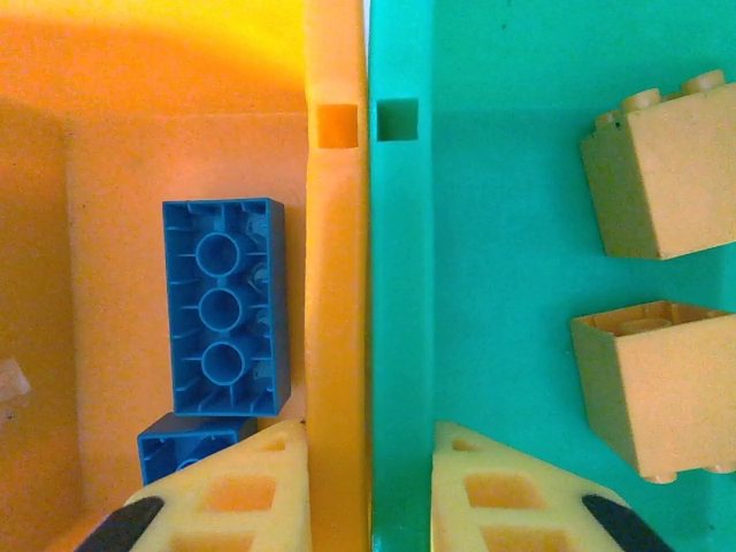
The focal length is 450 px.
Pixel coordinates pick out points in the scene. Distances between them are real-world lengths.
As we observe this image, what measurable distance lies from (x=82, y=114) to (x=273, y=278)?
0.092m

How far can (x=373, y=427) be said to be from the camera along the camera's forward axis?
0.232 feet

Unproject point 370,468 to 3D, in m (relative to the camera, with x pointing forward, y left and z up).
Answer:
(0.072, -0.001, -0.031)

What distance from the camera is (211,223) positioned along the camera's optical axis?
0.475 feet

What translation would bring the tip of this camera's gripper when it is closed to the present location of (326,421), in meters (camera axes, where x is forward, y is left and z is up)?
(-0.022, 0.007, 0.012)

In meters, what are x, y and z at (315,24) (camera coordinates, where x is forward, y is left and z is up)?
(0.069, 0.007, 0.039)

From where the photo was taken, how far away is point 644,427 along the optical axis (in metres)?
0.121

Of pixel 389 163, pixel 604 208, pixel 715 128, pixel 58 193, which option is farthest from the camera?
pixel 58 193

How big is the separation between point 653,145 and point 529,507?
100 millimetres

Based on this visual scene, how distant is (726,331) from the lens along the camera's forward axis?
0.382 ft

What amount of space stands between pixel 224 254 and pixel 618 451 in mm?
133

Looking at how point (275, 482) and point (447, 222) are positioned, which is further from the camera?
point (447, 222)

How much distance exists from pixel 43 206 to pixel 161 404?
0.264 feet

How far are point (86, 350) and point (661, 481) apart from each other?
192mm

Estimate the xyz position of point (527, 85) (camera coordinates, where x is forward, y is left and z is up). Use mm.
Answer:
(128, -47, 55)

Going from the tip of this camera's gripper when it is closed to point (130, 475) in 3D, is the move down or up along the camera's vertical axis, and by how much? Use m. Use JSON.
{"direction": "down", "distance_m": 0.040}

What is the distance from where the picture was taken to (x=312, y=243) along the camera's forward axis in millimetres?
70

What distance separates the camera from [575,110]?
0.467ft

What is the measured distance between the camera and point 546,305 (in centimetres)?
14.8

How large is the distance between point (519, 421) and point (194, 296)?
0.115m

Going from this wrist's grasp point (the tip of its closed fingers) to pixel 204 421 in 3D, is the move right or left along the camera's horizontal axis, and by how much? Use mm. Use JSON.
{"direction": "left", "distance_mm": 52}

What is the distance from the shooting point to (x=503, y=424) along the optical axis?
0.153 metres

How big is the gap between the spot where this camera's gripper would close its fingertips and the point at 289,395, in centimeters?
6.9

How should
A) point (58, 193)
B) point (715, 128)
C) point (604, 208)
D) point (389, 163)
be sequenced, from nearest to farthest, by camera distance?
1. point (389, 163)
2. point (715, 128)
3. point (604, 208)
4. point (58, 193)

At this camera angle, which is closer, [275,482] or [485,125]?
[275,482]

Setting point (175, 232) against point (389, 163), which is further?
point (175, 232)

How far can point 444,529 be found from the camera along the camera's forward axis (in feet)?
0.183
